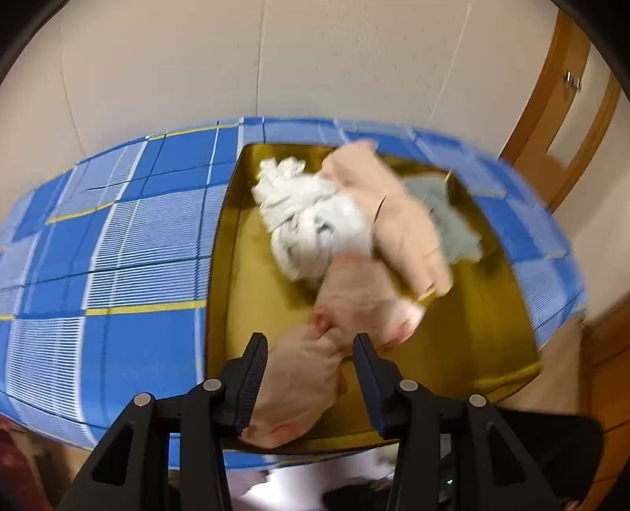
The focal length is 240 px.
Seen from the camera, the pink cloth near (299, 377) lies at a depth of 134 millimetres.
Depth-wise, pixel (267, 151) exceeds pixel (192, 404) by 186 millimetres.
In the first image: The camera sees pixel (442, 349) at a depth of 202 millimetres.
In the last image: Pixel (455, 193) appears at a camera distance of 268 millimetres.
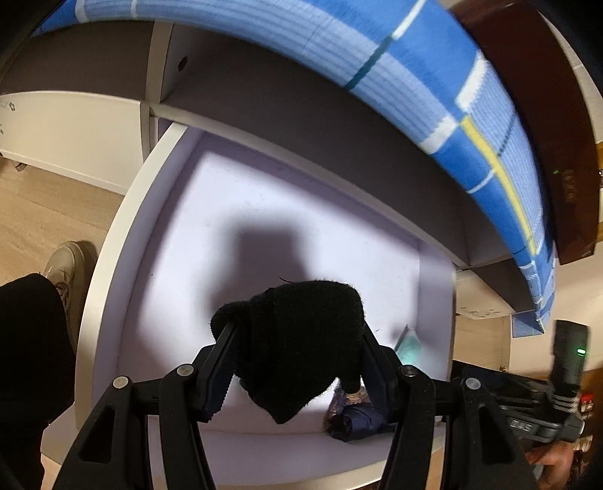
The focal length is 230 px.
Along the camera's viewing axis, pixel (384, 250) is 349 millimetres out.
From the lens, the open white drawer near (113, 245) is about 128 millimetres away.
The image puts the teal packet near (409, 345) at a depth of 322 millimetres.
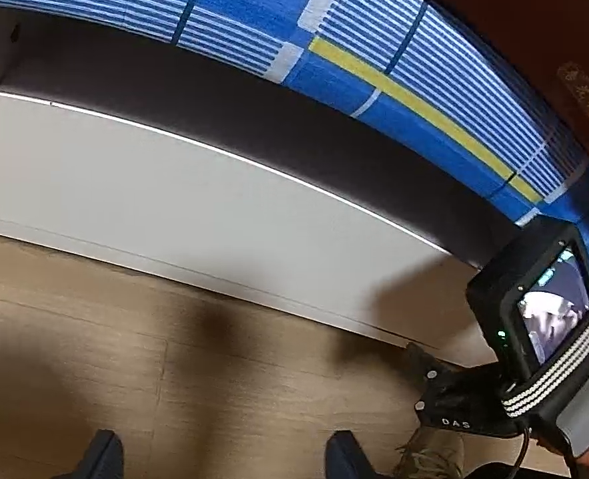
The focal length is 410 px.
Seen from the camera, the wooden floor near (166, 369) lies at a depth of 439 millimetres.
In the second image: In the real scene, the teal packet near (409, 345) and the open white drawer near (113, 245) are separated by 393 millimetres, point to point.
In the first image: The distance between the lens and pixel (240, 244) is 234 millimetres.
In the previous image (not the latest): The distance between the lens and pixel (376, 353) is 86 millimetres.
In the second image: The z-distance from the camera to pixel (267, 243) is 264 millimetres.
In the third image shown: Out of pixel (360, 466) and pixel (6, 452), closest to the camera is pixel (360, 466).
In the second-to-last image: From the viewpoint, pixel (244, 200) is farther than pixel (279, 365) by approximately 164 millimetres.
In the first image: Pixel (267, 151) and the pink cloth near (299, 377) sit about 236 millimetres from each other.
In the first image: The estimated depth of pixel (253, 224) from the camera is 249 millimetres.
